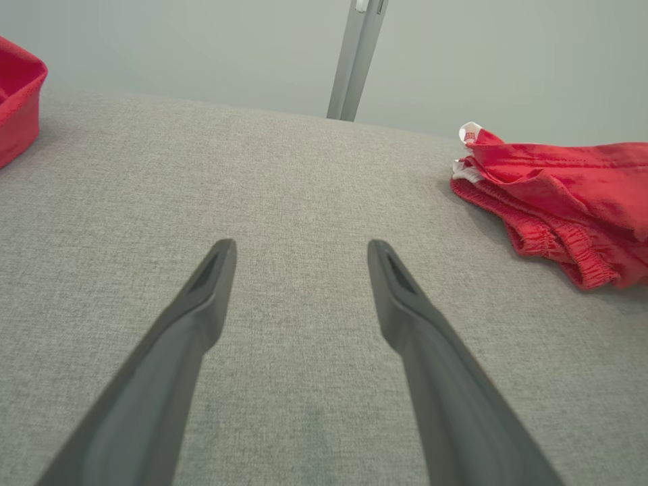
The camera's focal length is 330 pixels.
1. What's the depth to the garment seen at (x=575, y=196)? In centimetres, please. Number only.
24.5
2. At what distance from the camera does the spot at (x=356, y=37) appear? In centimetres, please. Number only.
62.7
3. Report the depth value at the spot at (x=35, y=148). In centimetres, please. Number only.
22.6
